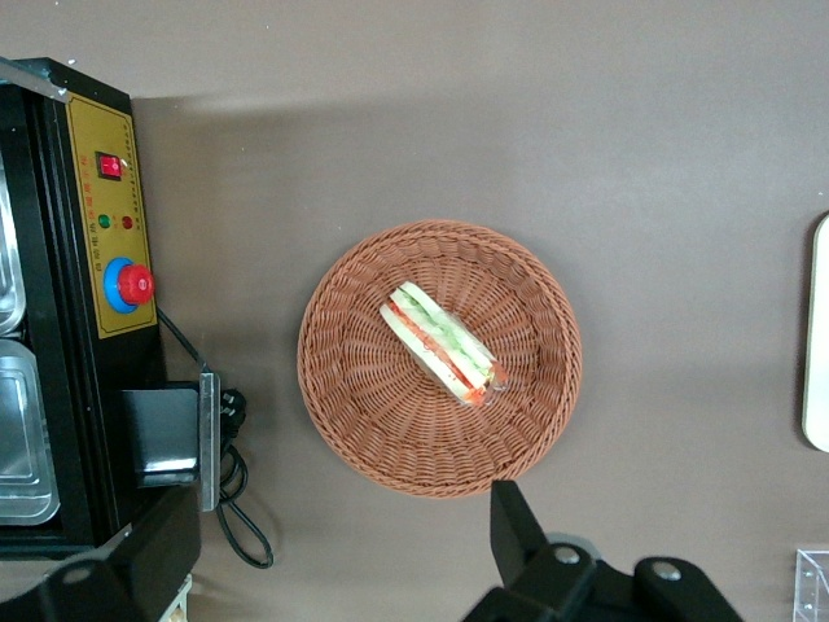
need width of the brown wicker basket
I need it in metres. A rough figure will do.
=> 0.29
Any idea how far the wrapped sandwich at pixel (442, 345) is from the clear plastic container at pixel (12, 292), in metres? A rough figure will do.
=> 0.40
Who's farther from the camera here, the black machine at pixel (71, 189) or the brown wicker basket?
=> brown wicker basket
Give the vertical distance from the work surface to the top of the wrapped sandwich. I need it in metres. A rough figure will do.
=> 0.12
